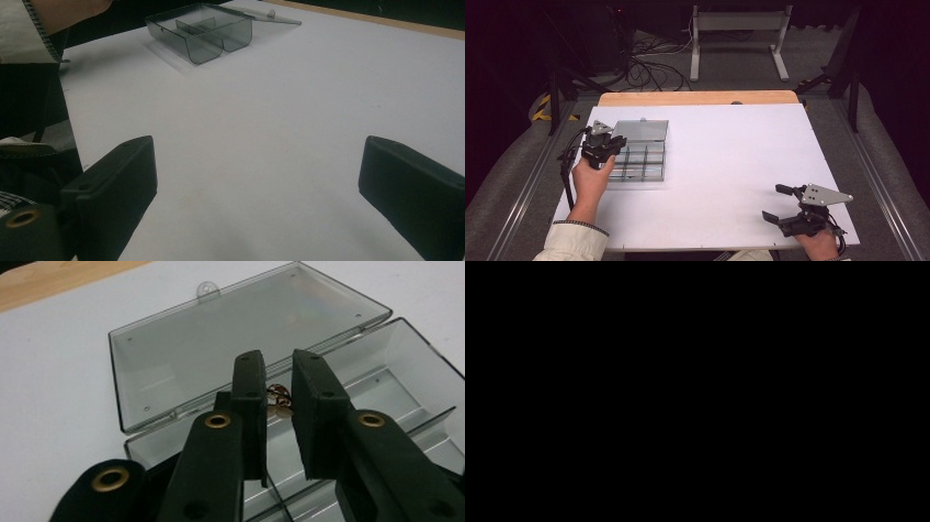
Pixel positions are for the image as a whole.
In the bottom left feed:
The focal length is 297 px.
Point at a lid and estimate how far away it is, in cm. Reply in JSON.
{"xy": [238, 335], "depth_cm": 24.4}
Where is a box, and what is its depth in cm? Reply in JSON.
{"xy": [404, 382], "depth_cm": 20.8}
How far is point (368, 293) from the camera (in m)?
0.262
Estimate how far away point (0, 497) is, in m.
0.189
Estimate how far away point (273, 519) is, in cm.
17.3
